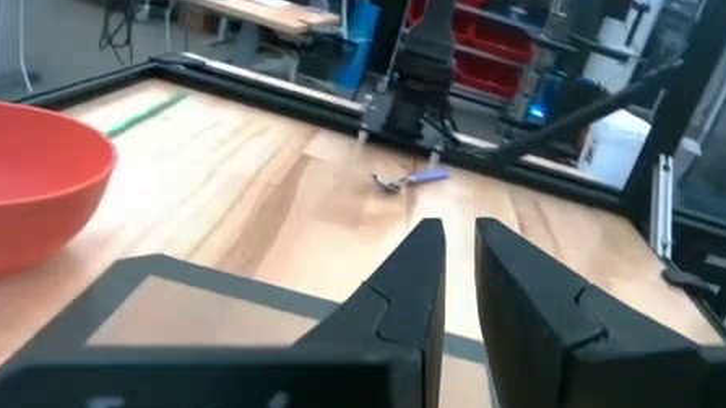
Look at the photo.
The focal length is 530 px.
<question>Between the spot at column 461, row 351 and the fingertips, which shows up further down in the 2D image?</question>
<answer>In the 2D image, the spot at column 461, row 351 appears further down.</answer>
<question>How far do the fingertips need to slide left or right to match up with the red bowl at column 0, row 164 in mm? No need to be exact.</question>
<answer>Relative to the jaws, the side-to-side position of the red bowl is 311 mm left.</answer>
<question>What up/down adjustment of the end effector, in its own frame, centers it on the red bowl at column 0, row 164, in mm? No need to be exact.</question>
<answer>The up/down offset of the red bowl at column 0, row 164 from the tool axis, in gripper coordinates, is 80 mm down.</answer>
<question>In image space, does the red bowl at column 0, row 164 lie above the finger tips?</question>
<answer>Yes.</answer>
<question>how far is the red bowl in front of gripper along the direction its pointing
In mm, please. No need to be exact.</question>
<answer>The along-axis distance from the fingertips to the red bowl works out to 254 mm.</answer>
